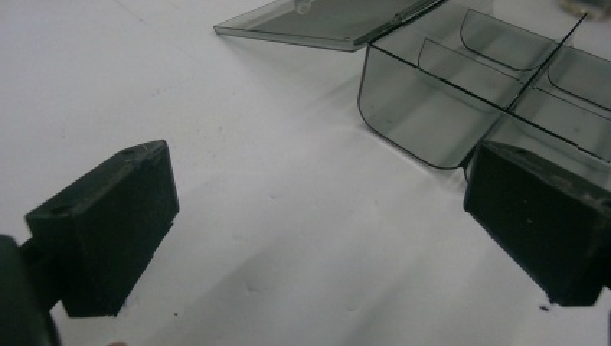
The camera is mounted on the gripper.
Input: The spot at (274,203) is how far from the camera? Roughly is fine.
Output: 14 centimeters.
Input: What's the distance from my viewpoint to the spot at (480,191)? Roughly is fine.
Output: 8 centimeters.
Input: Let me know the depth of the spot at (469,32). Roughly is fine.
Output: 24 centimeters.
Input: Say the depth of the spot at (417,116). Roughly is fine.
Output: 17 centimeters.
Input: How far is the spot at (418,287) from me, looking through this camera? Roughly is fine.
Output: 12 centimeters.
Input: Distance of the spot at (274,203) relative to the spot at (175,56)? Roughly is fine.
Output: 13 centimeters.
